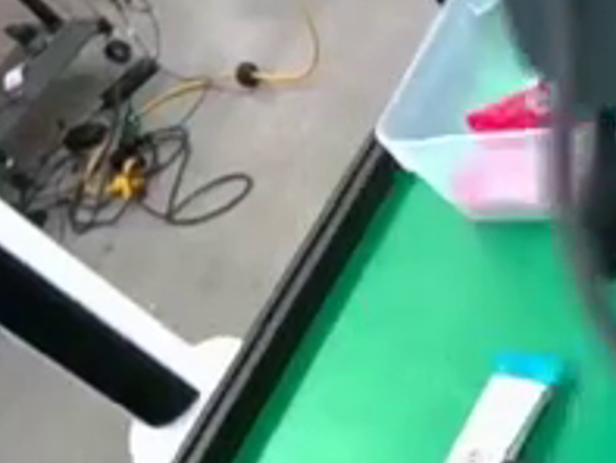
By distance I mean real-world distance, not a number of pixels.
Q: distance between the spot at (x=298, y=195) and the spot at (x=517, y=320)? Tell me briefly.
Roughly 1.88 metres.
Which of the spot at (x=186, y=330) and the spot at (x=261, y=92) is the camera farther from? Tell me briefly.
It's the spot at (x=261, y=92).
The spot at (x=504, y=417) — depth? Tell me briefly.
The spot at (x=504, y=417) sits about 0.39 metres away.
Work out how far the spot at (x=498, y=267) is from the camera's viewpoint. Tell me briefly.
Its depth is about 0.47 metres.
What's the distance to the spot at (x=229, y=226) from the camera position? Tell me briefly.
Somewhere near 2.41 metres.
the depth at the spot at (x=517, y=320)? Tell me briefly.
Somewhere near 0.44 metres.
